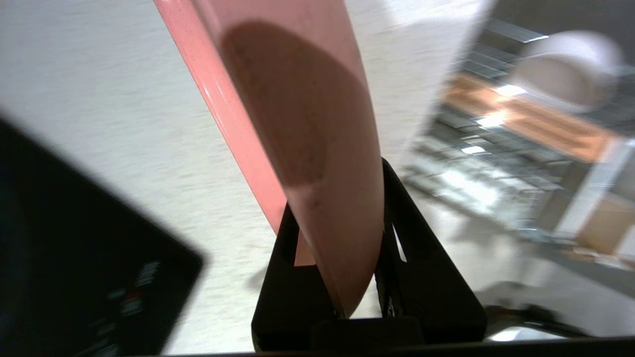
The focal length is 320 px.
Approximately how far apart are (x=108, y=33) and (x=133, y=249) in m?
0.20

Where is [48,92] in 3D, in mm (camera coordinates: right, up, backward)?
(-257, 86, -307)

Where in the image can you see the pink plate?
(317, 123)

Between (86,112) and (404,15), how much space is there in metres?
0.29

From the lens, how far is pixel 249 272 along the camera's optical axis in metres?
0.25

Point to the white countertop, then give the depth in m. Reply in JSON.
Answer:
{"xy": [124, 123], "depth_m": 0.285}

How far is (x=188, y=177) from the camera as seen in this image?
266 mm

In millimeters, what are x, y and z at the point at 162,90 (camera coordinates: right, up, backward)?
(-134, 79, -279)

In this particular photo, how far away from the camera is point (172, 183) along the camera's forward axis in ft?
0.88

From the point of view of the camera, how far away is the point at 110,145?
0.940 feet

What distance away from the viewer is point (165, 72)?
0.920ft

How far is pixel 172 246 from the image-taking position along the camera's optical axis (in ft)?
0.86

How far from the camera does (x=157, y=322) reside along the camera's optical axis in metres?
0.26

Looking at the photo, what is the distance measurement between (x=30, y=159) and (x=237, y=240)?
0.23m

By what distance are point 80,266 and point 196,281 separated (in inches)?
4.44

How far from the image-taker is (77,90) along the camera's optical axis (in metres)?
0.30
